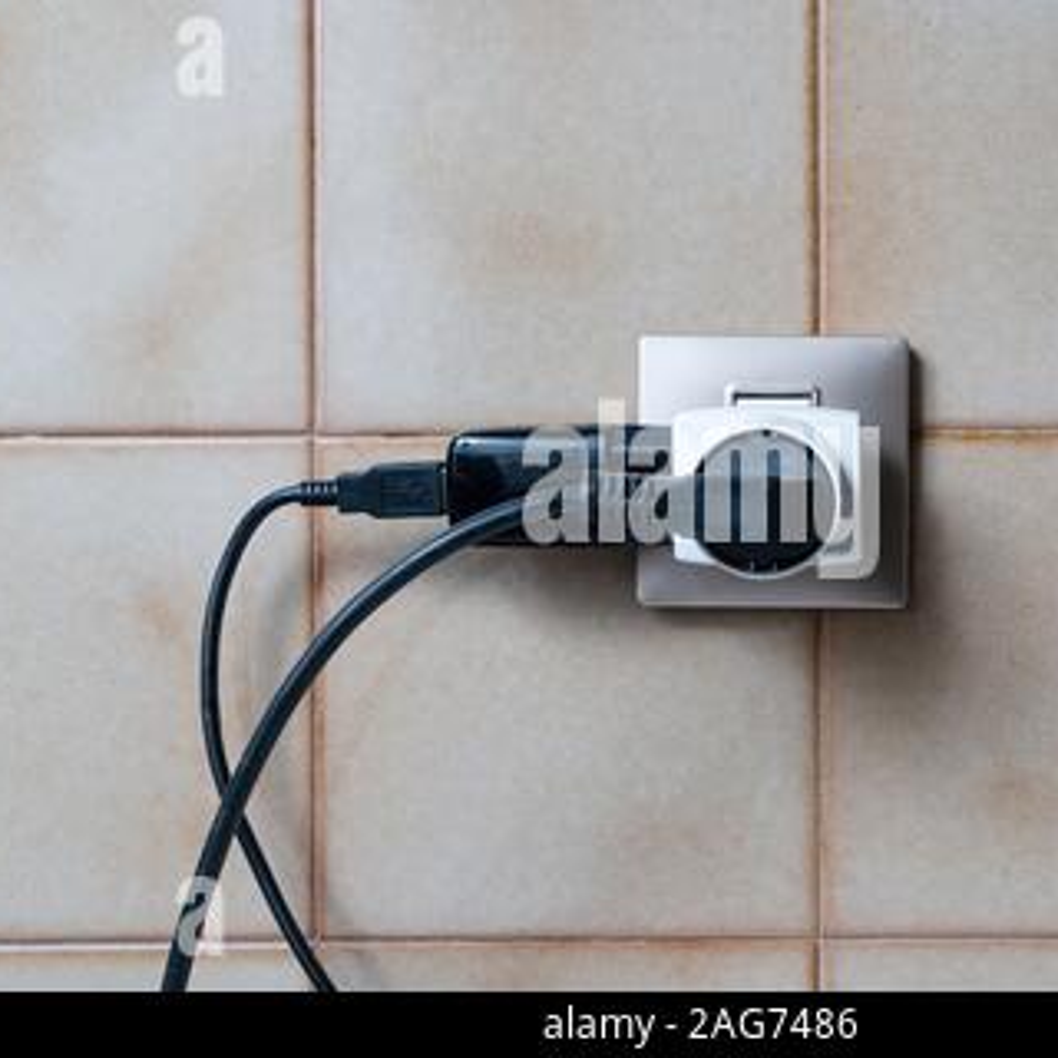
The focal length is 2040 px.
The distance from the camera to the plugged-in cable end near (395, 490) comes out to fifty-nine centimetres.
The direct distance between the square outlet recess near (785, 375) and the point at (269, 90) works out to eighteen centimetres.
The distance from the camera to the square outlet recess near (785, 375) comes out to sixty-one centimetres.
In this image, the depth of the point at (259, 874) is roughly sixty-one centimetres.
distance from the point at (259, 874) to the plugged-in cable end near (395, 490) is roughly twelve centimetres
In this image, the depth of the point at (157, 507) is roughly sixty-two centimetres.
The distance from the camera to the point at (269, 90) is sixty-one centimetres.
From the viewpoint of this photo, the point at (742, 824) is sixty-one centimetres away.
